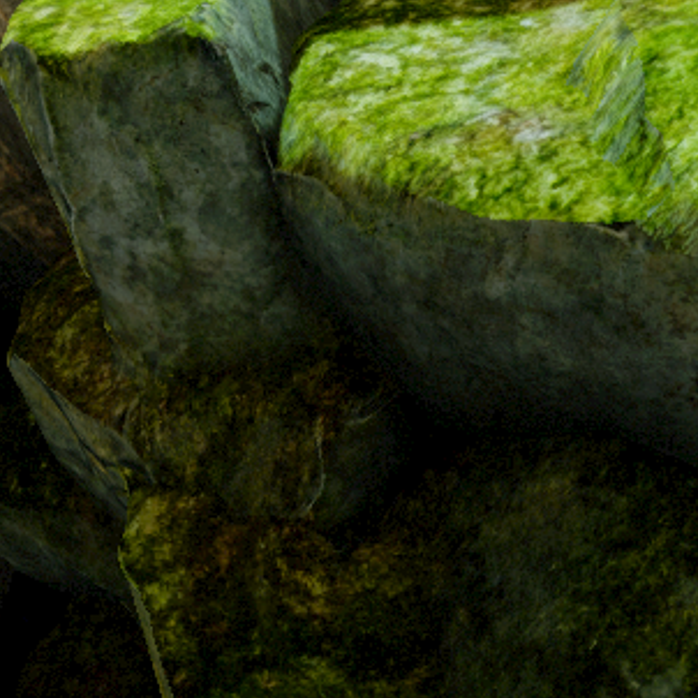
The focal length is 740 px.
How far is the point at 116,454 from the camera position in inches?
124

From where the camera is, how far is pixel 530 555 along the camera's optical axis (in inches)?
85.3

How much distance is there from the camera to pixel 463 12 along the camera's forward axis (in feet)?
8.99

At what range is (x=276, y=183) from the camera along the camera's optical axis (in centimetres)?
260

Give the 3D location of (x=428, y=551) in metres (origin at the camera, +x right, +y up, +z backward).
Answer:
(0.29, -0.74, -2.62)

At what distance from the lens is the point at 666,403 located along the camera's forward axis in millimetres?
1845

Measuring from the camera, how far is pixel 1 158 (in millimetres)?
4257

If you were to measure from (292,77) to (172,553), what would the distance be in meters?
1.77

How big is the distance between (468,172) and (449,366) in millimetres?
598

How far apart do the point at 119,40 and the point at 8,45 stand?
1.62 ft

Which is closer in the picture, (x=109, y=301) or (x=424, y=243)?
(x=424, y=243)

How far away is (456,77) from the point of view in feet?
8.00

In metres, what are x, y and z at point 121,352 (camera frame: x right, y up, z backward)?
(-0.96, -0.03, -3.09)

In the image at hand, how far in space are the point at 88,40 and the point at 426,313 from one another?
1.40 meters

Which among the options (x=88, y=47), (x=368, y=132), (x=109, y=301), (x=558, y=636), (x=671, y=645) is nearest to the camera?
(x=671, y=645)

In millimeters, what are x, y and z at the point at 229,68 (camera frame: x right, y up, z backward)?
(-379, 834, -2478)

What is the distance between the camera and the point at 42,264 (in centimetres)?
448

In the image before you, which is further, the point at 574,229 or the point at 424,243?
the point at 424,243

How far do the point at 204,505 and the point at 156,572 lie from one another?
0.32 metres

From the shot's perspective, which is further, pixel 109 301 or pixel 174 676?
pixel 109 301

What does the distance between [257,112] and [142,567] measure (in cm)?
166

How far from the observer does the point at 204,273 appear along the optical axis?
2.75 metres

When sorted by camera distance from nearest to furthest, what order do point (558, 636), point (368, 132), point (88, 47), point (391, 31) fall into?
point (558, 636)
point (368, 132)
point (88, 47)
point (391, 31)
